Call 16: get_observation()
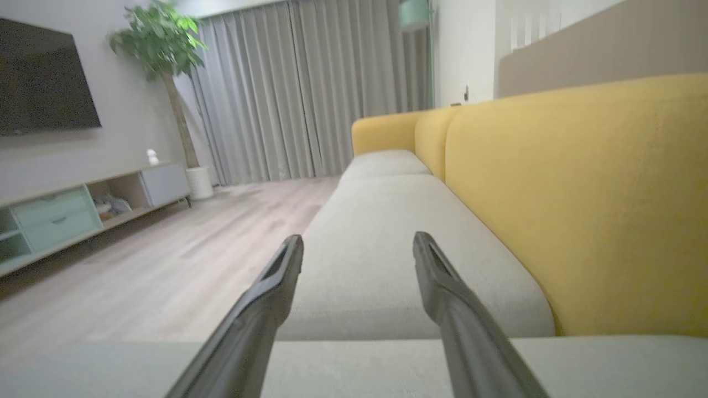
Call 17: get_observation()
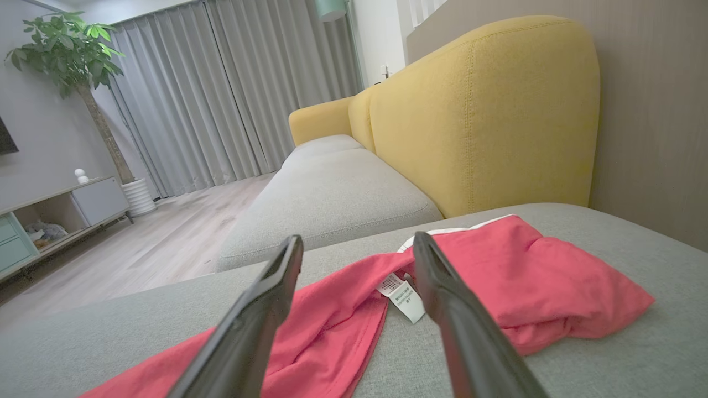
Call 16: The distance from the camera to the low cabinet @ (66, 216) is 1.65 m.
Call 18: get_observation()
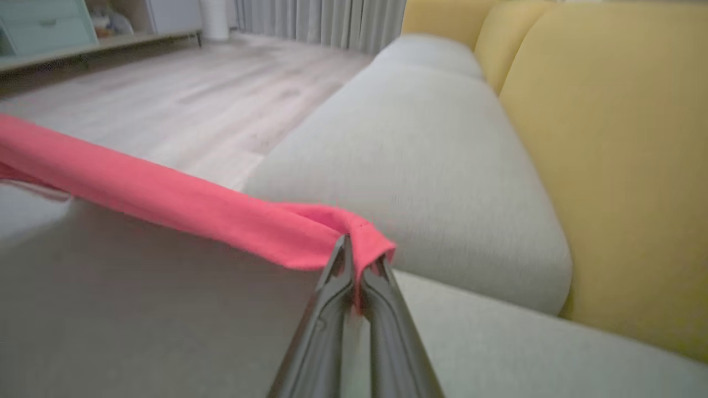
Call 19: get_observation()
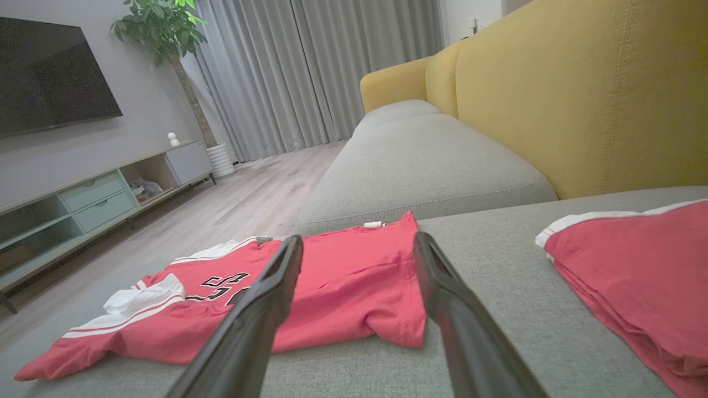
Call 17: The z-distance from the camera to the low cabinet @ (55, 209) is 2.05 m.
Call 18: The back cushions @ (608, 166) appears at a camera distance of 0.42 m.
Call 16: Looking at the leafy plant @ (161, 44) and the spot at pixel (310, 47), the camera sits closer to the leafy plant @ (161, 44).
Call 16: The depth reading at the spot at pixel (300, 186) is 3.16 m.
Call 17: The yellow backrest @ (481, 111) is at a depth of 0.51 m.
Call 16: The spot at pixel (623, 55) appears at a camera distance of 0.65 m.
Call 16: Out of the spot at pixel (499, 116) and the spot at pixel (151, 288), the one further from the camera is the spot at pixel (151, 288).
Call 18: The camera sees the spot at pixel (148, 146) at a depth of 1.09 m.
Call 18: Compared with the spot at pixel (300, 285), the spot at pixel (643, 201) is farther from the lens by 0.09 m.
